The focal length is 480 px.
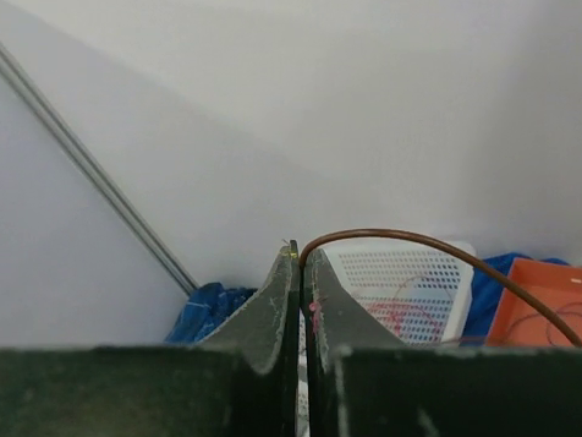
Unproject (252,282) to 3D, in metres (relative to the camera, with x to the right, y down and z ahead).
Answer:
(-0.091, 0.151, 1.165)

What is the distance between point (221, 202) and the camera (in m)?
1.011

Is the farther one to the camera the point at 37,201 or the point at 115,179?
the point at 115,179

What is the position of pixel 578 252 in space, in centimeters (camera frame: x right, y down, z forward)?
(50.3, 6.0, 81.4)

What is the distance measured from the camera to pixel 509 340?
0.753 m

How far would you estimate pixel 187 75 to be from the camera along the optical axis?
0.821 meters

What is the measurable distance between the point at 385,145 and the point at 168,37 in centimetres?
40.4

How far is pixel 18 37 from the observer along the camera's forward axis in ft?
2.901

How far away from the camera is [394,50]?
0.679 meters

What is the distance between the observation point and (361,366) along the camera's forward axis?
34 millimetres

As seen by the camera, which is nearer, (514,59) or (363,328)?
(363,328)

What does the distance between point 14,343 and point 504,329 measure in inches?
33.26

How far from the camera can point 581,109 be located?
0.649 m

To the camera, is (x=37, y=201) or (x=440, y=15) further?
(x=37, y=201)

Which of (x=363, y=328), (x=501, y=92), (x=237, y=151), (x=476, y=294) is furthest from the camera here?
(x=237, y=151)

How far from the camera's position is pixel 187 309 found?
114.7 cm

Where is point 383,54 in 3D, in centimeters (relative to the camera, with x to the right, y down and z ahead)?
(13.6, -24.2, 68.7)

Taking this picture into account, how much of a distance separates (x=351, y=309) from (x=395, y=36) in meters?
0.648

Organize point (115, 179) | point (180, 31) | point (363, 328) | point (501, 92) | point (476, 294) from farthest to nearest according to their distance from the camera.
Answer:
1. point (115, 179)
2. point (476, 294)
3. point (180, 31)
4. point (501, 92)
5. point (363, 328)

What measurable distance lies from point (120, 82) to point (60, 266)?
385mm

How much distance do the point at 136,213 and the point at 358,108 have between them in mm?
610

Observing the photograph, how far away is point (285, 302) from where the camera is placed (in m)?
0.099

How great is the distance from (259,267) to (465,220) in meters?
0.481
